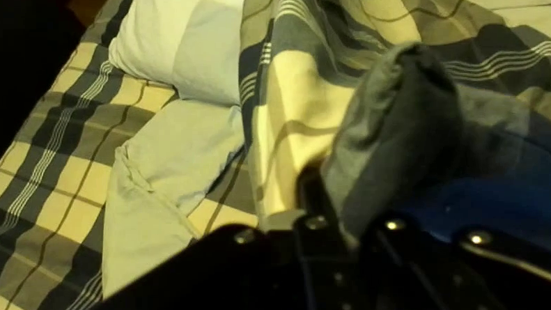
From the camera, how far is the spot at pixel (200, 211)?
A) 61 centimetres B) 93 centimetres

B)

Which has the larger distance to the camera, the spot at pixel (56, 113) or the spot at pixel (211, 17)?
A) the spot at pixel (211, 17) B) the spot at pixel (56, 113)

B)

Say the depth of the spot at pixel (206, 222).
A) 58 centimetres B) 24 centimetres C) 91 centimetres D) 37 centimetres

C)

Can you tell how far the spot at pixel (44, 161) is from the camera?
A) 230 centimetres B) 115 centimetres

B)

